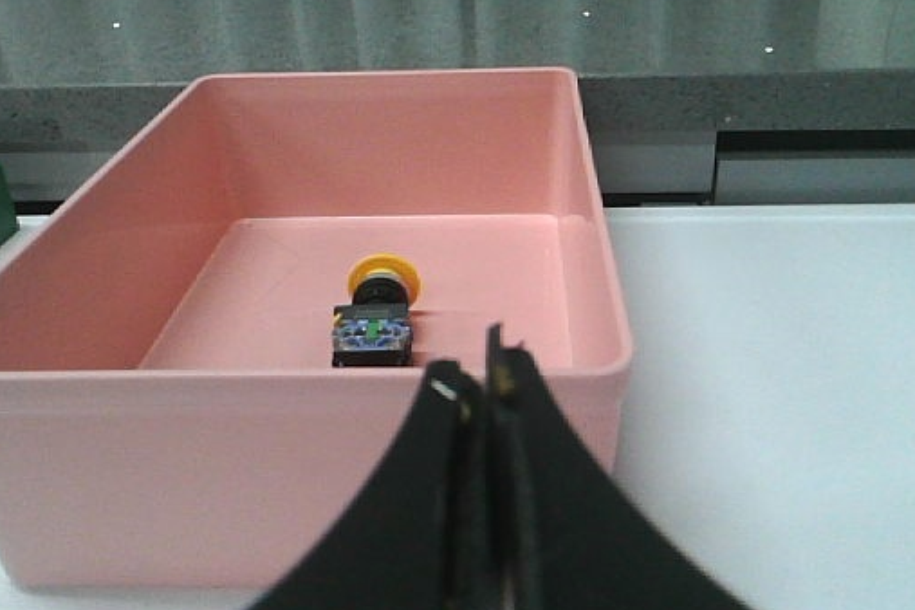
Which direction, left or right, would a camera pan that heads away from the pink bin at (257,475)?
Answer: Right.
Swiping the button at (376,316) toward the gripper: right or left, from the camera's view?
Answer: Right.
